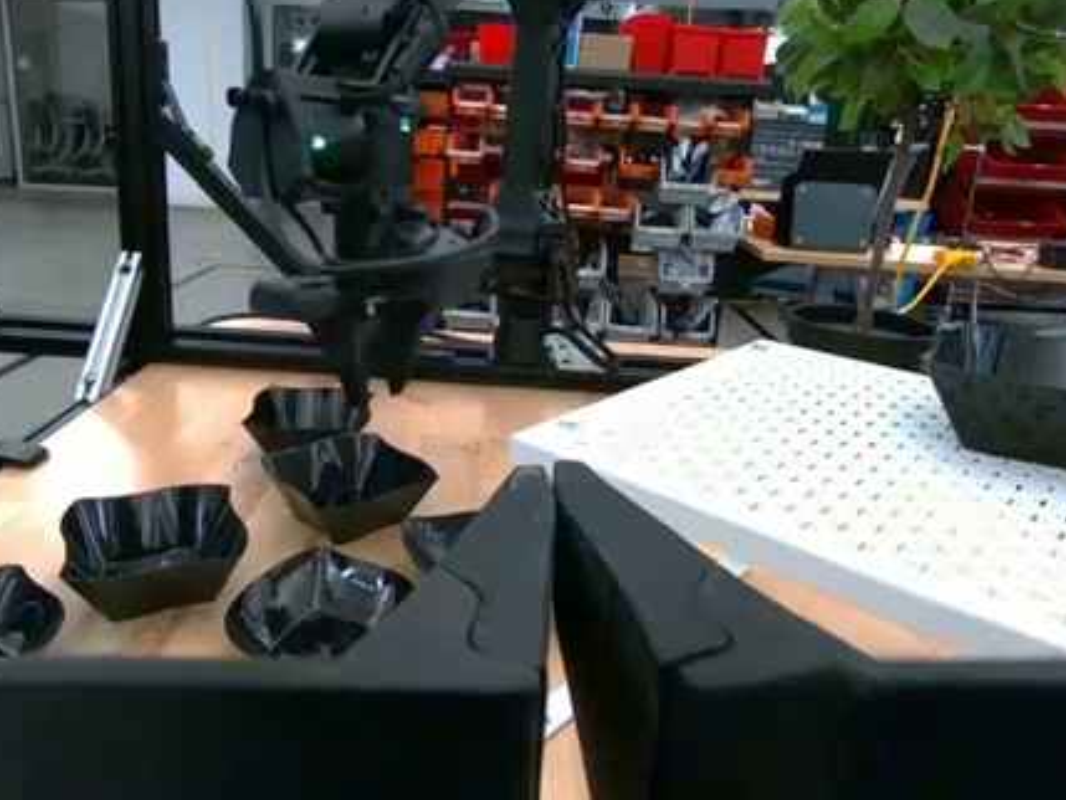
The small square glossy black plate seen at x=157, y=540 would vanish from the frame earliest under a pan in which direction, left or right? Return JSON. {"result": "right"}
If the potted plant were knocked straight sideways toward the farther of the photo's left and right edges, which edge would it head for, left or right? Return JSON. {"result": "left"}
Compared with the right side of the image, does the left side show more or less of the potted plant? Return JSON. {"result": "less"}
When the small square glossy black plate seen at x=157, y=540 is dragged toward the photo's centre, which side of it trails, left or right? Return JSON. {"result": "left"}
